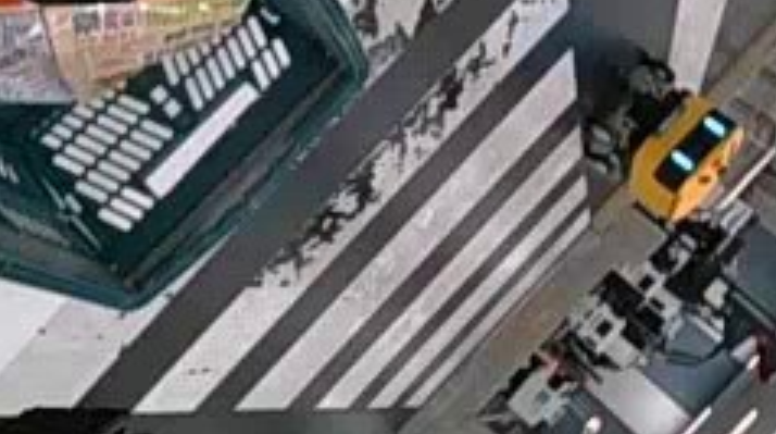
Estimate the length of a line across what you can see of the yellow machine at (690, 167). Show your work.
Physical size ~ 48.8 cm
Edges: (649, 134), (713, 185)
Size in pixels = sqrt((713 - 649)**2 + (185 - 134)**2) = 82 px
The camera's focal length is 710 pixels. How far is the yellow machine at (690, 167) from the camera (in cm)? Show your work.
Distance = focal length * physical size / size in pixels = 710 * 48.8 / 82 = 422.5 cm
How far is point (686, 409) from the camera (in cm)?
1444.3
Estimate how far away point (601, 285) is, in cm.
910.7
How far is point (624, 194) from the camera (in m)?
6.29
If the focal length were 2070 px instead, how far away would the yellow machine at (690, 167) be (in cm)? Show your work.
Distance = focal length * physical size / size in pixels = 2070 * 48.8 / 82 = 1231.9 cm
